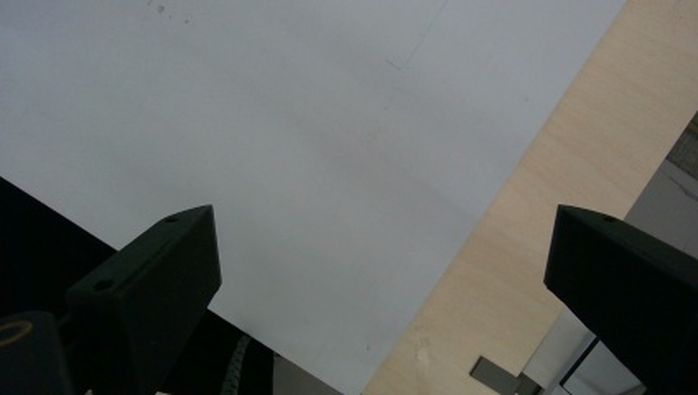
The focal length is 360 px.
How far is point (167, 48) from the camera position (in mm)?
309

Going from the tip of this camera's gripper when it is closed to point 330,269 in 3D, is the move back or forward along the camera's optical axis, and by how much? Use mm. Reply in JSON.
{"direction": "forward", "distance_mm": 209}

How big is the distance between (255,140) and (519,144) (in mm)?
236

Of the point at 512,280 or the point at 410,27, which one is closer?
the point at 410,27

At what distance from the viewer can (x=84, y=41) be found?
1.008ft

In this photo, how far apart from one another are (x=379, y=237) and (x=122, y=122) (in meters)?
0.248

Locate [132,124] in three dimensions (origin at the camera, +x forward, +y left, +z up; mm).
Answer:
(312, 189, 64)

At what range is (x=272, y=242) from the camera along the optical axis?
0.319m

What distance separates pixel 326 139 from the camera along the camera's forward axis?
12.46 inches

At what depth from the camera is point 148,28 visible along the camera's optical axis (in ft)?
1.010

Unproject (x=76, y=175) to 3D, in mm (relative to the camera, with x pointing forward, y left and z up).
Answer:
(313, 240, 19)

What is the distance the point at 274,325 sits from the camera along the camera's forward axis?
12.66 inches

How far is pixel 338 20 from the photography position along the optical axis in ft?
1.023

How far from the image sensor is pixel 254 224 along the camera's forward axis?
12.53 inches

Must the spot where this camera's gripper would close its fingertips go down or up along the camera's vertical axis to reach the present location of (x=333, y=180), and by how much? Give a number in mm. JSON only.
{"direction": "up", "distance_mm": 22}

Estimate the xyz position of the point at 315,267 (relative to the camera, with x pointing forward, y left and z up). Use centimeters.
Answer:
(32.1, 3.0, -6.3)

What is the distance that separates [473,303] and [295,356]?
0.177 m

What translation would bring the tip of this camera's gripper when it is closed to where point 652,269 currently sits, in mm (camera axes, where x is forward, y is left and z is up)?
(-47, -48, -7)

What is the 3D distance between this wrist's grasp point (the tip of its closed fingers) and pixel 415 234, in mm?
218

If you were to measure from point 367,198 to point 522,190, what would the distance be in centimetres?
15.4

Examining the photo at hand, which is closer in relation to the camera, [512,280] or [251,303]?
[251,303]

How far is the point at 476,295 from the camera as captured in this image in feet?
1.146

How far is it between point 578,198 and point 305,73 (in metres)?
0.287

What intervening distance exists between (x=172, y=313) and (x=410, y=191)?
0.267m
